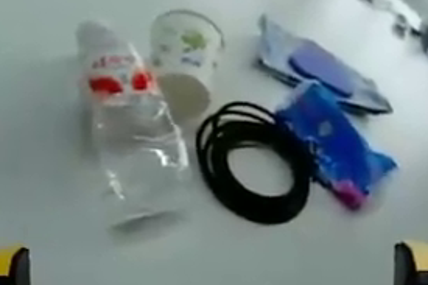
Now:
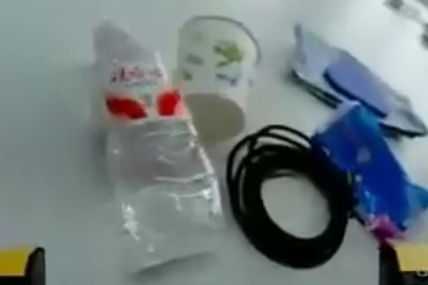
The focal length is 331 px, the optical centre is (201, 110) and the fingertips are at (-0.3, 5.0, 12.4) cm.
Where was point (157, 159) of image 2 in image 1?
[137, 126]
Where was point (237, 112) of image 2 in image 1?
[202, 91]
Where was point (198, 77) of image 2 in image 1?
[166, 62]
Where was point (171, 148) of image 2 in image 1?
[145, 117]
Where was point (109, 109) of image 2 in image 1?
[92, 88]
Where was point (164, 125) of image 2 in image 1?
[140, 99]
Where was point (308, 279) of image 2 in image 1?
[276, 234]
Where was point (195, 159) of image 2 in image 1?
[165, 126]
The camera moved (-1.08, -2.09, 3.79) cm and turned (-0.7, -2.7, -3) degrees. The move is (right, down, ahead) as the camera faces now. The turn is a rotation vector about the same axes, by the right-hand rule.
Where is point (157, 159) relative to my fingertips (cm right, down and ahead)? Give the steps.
Match in image 1: (137, 126)
Lens distortion: small
Without the rotation = (137, 126) rotated by (0.7, 2.7, 3) degrees = (152, 119)
Shift in y = 119 - 159 = -40 px
Pixels from centre = 119 - 110 = 9 px
Depth = (focal length * move down - pixels from centre * move ahead) / shift = (331 * (-2.09) - 9 * 3.79) / (-40) = (-691.79 - 34.11) / (-40) = -725.9 / (-40) = 18.1 cm
Right of the camera = (x - centre x) * depth / focal length = (157 - 201) * 18.1 / 331 = -2.4 cm
Down from the camera = (y - centre y) * depth / focal length = (159 - 110) * 18.1 / 331 = 2.7 cm
From the fingertips = (right, down, depth) - fingertips = (-2.4, 2.7, 18.1) - (-0.3, 5.0, 12.4) = (-2.1, -2.3, 5.7) cm
Is that point where the fingertips would close? no
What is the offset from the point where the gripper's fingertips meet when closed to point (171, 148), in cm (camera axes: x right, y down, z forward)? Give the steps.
Match in image 1: (145, 117)
Lens distortion: small
Without the rotation = (145, 117) rotated by (0.7, 2.7, 3) degrees = (161, 110)
Shift in y = 110 - 148 = -38 px
Pixels from centre = 110 - 110 = 0 px
Depth = (focal length * move down - pixels from centre * move ahead) / shift = (331 * (-2.09) - 0 * 3.79) / (-38) = (-691.79 - 0) / (-38) = -691.79 / (-38) = 18.2 cm
Right of the camera = (x - centre x) * depth / focal length = (171 - 201) * 18.2 / 331 = -1.6 cm
Down from the camera = (y - centre y) * depth / focal length = (148 - 110) * 18.2 / 331 = 2.1 cm
From the fingertips = (right, down, depth) - fingertips = (-1.6, 2.1, 18.2) - (-0.3, 5.0, 12.4) = (-1.3, -2.9, 5.8) cm
Is that point where the fingertips would close? no
